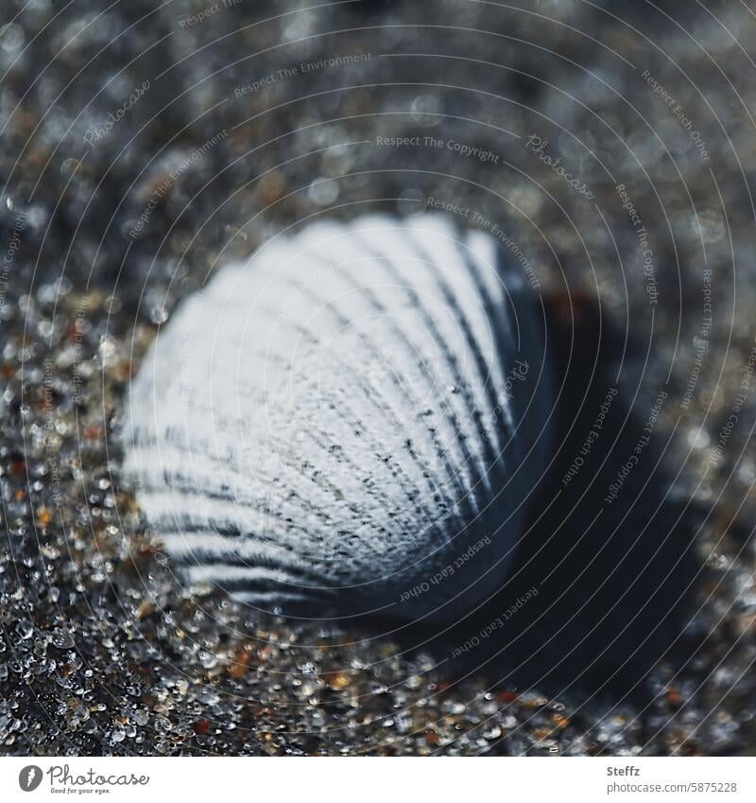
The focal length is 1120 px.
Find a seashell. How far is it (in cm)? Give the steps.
Position in the image: (347, 421)
Edges: (150, 523), (543, 319)
Size in the image = √((543 - 150)² + (523 - 319)²) = 443 px
True size ≈ 2.2 cm
Depth = focal length × true size / size in the image = 1120 × 2.2 / 443 = 5.6 cm
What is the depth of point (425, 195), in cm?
5.9
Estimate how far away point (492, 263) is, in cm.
5.7
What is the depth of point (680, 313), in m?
0.059
